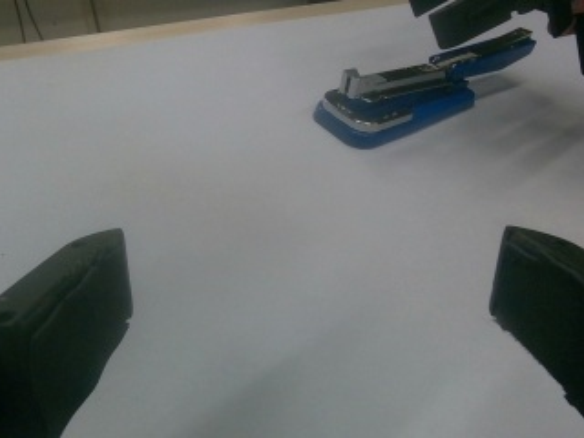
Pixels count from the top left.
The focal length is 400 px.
[request] Tell me the distance between the camera and the spot at pixel (283,53). Report lengths in centimeters. Just the number.
[reply] 37.1
[request] depth of the stapler at (398,95)
Report lengths in centimeters. Just the number.
[reply] 28.0
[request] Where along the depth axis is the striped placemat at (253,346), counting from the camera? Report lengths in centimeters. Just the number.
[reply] can't see any striped placemat
[request] Measure the straight-line distance from the spot at pixel (121,22) to the spot at pixel (420,108). Report lengths in centimeters. Just the number.
[reply] 138.4
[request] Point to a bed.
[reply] no bed in this image
